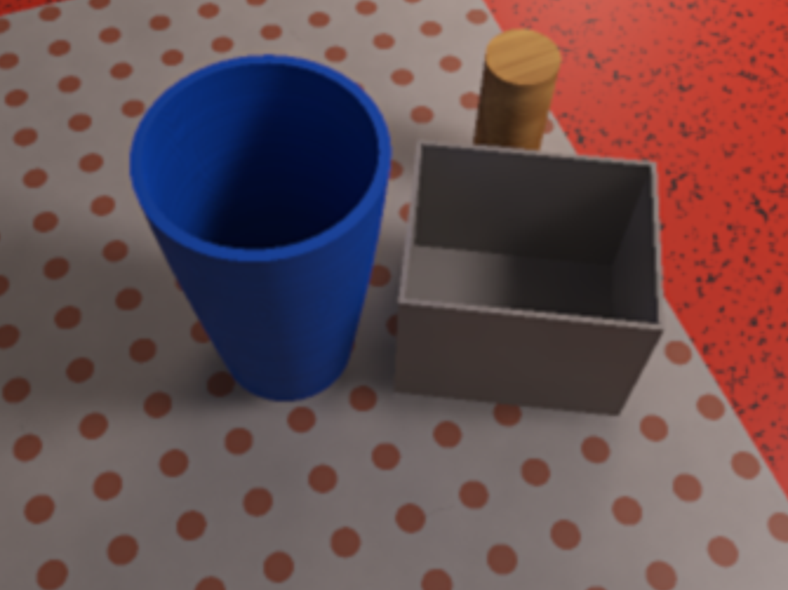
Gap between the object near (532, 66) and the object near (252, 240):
8.4 cm
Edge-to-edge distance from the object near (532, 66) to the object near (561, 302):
3.1 cm
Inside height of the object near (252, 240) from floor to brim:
13.4 cm
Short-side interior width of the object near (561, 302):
7.3 cm
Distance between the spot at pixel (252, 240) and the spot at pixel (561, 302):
14.2 cm
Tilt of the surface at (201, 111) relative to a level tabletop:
86 degrees
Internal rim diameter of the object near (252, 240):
7.8 cm
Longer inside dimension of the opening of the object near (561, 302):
9.3 cm
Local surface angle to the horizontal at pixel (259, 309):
85 degrees
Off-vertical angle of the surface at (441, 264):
90 degrees
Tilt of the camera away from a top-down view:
30 degrees
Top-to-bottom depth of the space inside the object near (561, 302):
7.6 cm
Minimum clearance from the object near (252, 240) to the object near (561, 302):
1.1 cm
